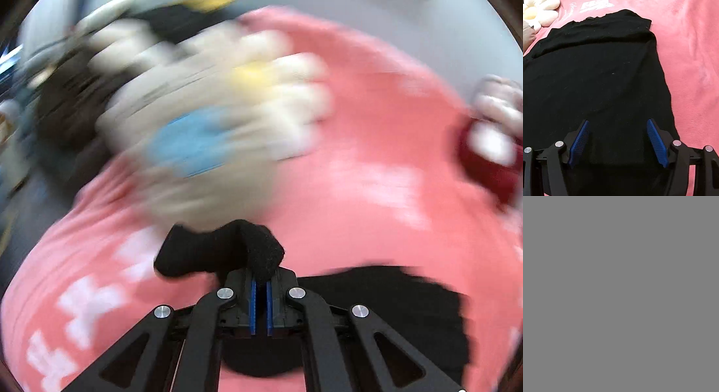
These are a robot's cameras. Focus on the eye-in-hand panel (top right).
Checking: how far is the daisy cushion near (533, 11) from my camera right now? (in centimeters) No need to be exact. About 50 centimetres
Can you tell how far the black garment near (590, 84) is from the camera? (in centimeters) No need to be exact. About 18 centimetres
What is the distance between the camera and pixel (535, 19)? (in centimeters) No need to be exact. About 51 centimetres
Report the depth difference of pixel (666, 63) with respect to pixel (711, 122). (in centimeters) No need to be exact. About 6 centimetres
I want to know how far the pink blanket near (703, 62) is from the camera. (in centimeters) No need to be exact. About 22 centimetres
What's the camera's distance to pixel (528, 114)? (in centimeters) No need to be exact. About 17 centimetres
